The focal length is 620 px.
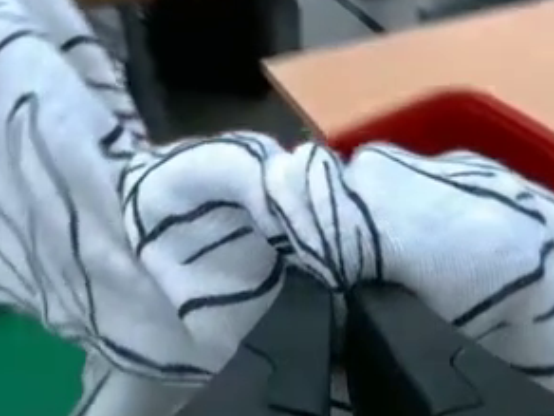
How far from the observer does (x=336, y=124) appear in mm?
1059

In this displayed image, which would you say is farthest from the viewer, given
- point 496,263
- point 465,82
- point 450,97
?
point 465,82

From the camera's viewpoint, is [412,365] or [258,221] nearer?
[412,365]

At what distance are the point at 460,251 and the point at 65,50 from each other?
117 mm

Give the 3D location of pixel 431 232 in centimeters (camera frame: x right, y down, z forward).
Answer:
(2.5, 0.4, 10.1)

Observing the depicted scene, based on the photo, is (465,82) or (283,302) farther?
(465,82)

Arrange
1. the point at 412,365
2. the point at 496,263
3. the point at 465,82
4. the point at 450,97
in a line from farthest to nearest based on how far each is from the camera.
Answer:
the point at 465,82 → the point at 450,97 → the point at 496,263 → the point at 412,365

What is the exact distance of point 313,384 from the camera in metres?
0.066

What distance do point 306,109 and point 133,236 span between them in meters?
1.019

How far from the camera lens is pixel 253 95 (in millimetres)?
2754

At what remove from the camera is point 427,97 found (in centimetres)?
66.7

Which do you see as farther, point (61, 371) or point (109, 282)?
point (61, 371)

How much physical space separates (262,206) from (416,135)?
58.8cm

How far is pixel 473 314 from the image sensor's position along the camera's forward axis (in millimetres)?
101

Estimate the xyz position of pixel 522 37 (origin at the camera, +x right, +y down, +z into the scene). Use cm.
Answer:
(50.3, -35.0, 126.0)

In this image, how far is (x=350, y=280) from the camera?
97mm

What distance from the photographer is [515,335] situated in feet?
0.340

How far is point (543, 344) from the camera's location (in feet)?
0.343

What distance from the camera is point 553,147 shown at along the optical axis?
0.587 m

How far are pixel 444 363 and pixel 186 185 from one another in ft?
0.194

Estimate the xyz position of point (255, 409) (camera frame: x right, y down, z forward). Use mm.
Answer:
(-2, 20, 60)

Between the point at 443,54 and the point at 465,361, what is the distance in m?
1.251
